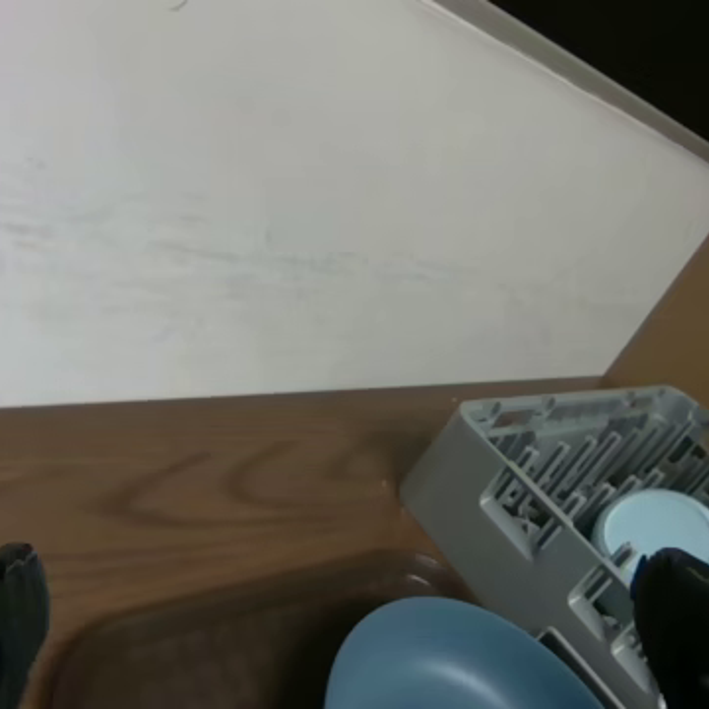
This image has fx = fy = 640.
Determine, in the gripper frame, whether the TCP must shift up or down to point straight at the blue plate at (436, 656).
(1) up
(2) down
2
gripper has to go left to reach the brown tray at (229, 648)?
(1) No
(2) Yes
2
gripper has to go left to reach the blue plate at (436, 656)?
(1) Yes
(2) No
2
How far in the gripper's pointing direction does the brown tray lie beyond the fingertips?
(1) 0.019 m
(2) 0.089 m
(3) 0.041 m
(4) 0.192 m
4
